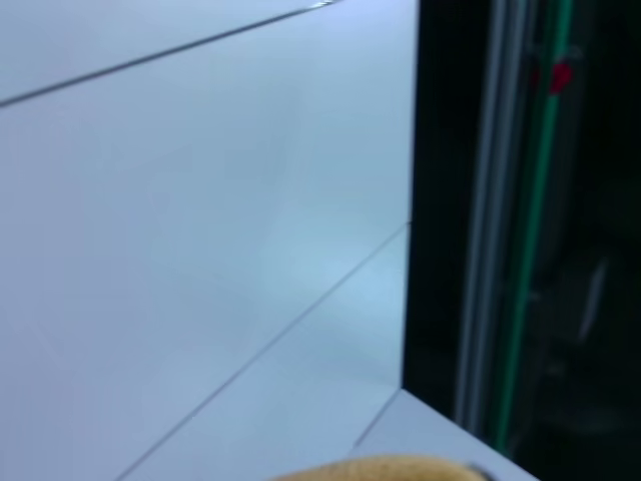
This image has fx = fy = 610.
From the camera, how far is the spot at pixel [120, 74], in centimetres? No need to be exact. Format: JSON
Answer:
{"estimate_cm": 51}
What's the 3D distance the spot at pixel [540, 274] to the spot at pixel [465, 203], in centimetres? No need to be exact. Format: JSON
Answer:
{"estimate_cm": 42}
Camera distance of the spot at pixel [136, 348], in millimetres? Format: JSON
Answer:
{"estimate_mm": 596}
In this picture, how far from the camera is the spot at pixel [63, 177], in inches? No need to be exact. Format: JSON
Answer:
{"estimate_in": 19}
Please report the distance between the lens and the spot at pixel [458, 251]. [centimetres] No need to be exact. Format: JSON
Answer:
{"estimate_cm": 252}
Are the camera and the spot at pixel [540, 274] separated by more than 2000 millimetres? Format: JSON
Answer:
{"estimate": true}
